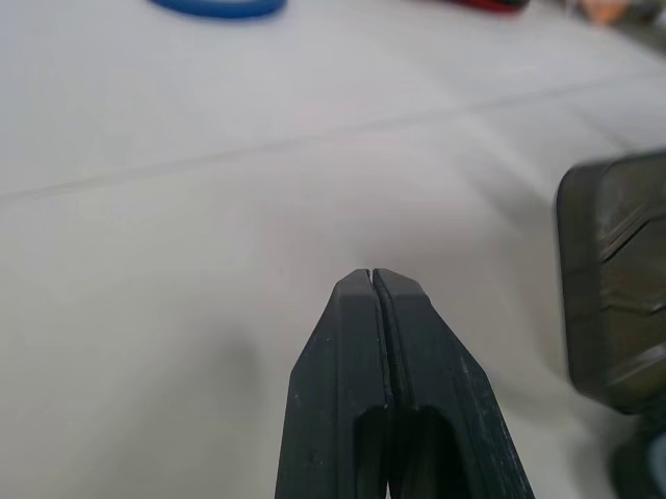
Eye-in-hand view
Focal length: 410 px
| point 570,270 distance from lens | 0.118 m |
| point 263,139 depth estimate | 0.217 m |
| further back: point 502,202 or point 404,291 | point 502,202 |
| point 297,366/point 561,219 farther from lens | point 561,219 |
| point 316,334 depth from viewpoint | 0.072 m |
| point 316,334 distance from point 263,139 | 0.166 m |
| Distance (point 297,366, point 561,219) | 0.093 m |
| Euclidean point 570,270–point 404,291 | 0.067 m |
